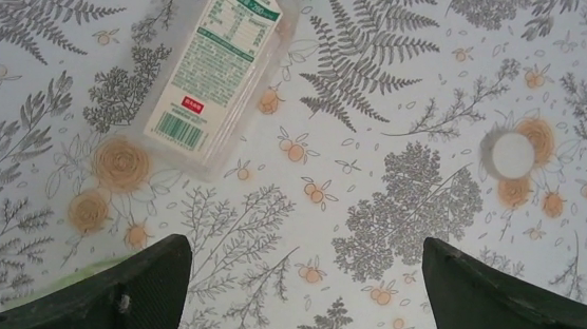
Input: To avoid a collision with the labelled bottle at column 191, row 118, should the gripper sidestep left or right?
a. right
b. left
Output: a
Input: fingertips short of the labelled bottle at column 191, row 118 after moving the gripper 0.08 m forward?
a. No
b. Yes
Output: b
